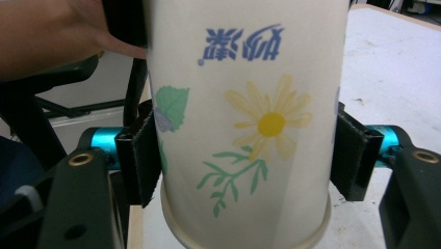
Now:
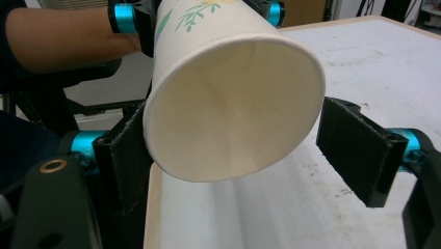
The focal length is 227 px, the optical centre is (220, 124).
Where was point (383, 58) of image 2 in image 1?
[374, 49]
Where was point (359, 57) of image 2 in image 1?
[349, 49]
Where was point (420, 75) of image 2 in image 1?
[413, 65]
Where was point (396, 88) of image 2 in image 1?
[390, 81]
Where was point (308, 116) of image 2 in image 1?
moved
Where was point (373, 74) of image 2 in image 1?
[365, 66]
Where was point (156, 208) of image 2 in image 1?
[137, 230]
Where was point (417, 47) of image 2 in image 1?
[407, 36]
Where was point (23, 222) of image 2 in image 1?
on the gripper
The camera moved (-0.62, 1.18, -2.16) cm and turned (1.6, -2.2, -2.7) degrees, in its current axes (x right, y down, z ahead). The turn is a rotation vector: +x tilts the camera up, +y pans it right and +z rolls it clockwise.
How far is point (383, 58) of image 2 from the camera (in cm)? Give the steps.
Match in image 1: (374, 49)
Lens distortion: small
Without the rotation = (374, 49) rotated by (-1.6, 2.2, 2.7) degrees = (389, 62)
Disparity in x = 389 - 383 = 6 px, too small to triangulate
Depth by eye ≈ 37.8 cm
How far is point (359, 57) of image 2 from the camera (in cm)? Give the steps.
Match in image 1: (349, 49)
Lens distortion: small
Without the rotation = (349, 49) rotated by (-1.6, 2.2, 2.7) degrees = (363, 61)
Disparity in x = 363 - 359 = 4 px, too small to triangulate
Depth by eye ≈ 39.0 cm
